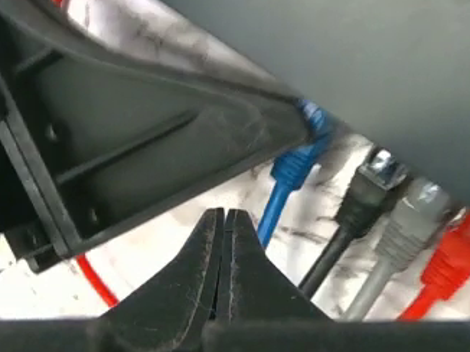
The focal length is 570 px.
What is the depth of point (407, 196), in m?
0.165
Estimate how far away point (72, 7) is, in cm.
26.9
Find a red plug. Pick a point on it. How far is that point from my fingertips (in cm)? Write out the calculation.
Where the fingertips would meet: at (227, 223), depth ~ 14.9 cm
Red plug: at (463, 250), depth ~ 15.8 cm
Ahead = object depth - fingertip depth = 15.8 - 14.9 = 0.9 cm
Right of the fingertips ~ 6.6 cm
Down from the fingertips ~ 0.9 cm
Total distance = sqrt(ahead**2 + right**2 + down**2) = sqrt(0.9**2 + 6.6**2 + 0.9**2) = 6.7 cm
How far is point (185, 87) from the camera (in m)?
0.179
